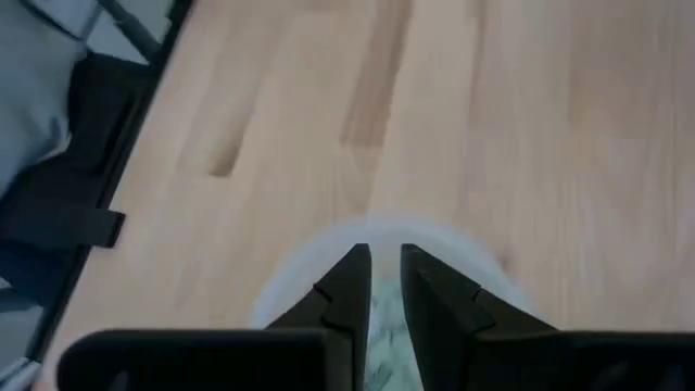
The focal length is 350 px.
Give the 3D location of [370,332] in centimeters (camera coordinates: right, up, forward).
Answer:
(1.0, -6.5, 17.0)

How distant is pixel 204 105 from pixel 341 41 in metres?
0.106

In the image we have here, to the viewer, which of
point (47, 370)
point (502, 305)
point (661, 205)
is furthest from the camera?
point (47, 370)

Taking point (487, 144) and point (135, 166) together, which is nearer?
point (487, 144)

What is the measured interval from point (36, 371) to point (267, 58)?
0.826ft

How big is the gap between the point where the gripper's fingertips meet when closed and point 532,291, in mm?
93

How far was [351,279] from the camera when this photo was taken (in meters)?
0.079

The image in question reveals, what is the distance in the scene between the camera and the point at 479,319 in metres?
0.061

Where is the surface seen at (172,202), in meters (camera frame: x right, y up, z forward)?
(-0.117, -0.003, 0.231)

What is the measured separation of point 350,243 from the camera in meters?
0.191

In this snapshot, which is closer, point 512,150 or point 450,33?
point 512,150

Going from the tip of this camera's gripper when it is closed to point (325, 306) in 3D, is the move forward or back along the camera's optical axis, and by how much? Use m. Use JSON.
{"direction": "back", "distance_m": 0.043}

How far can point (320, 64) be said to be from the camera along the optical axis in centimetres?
23.2

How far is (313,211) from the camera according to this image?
202 millimetres

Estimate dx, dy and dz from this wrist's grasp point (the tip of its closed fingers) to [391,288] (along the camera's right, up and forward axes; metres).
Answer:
(0.011, -0.027, 0.068)

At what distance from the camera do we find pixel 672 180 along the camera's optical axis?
0.159 meters

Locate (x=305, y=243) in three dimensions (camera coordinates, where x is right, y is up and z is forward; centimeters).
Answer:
(-2.5, -2.5, 19.8)

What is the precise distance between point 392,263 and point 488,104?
0.102m

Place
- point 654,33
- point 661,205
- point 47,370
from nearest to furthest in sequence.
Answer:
1. point 661,205
2. point 654,33
3. point 47,370

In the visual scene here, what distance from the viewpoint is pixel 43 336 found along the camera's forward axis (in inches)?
8.88

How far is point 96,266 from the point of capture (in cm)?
23.2

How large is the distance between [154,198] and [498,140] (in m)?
0.219

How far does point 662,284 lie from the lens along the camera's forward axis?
0.149 m

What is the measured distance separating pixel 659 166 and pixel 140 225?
294 millimetres

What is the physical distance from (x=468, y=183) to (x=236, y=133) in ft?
0.495

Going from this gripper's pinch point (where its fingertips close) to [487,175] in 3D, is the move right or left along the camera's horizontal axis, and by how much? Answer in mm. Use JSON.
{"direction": "right", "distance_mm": 61}

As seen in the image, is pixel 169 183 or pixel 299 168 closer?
pixel 299 168
